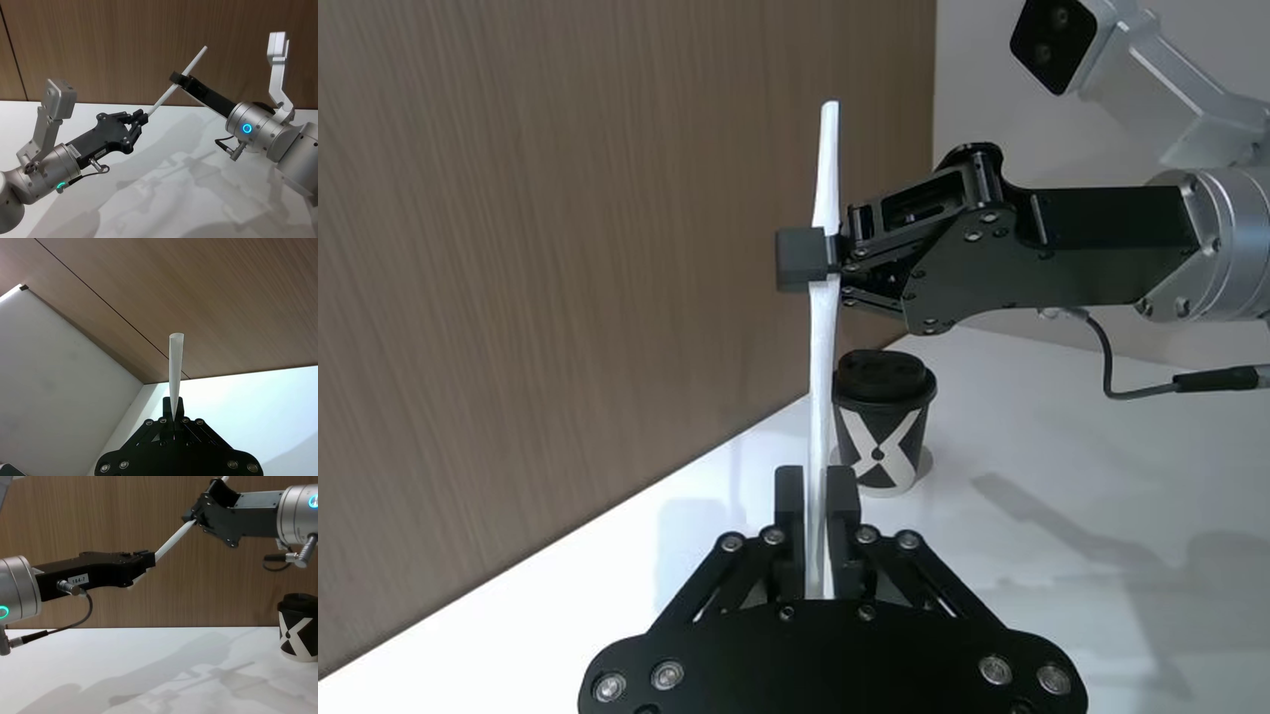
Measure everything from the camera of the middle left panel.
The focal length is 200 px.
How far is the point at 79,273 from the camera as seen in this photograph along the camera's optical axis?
520 millimetres

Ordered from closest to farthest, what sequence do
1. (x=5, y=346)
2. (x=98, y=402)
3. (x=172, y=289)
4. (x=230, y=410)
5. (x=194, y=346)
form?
1. (x=172, y=289)
2. (x=230, y=410)
3. (x=194, y=346)
4. (x=5, y=346)
5. (x=98, y=402)

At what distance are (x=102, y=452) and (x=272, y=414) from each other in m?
0.722

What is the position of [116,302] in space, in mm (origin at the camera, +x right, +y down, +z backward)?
(-121, -153, -542)

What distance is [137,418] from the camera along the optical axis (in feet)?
2.618

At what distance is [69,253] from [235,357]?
1.585 feet

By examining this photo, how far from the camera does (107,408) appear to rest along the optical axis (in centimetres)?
88.0

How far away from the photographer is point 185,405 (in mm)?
609

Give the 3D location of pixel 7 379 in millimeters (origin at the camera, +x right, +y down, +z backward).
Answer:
(-554, 82, -704)

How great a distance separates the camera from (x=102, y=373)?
0.881 m

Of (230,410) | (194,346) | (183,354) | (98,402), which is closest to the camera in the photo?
(230,410)

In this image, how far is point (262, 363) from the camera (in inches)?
17.52

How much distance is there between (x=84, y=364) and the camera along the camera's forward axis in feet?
2.779

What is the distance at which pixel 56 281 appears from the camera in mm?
613

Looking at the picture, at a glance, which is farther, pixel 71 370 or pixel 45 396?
pixel 71 370

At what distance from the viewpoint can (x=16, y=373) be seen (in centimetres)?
71.7

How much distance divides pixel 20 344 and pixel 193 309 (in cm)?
68.1

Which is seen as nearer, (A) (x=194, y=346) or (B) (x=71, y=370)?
(A) (x=194, y=346)

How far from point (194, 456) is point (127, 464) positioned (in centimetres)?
3.9

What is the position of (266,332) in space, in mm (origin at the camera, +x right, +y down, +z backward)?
(205, -48, -373)

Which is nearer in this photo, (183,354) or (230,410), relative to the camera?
(230,410)

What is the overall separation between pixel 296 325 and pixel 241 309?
9.4 cm

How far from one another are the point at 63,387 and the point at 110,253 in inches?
23.29
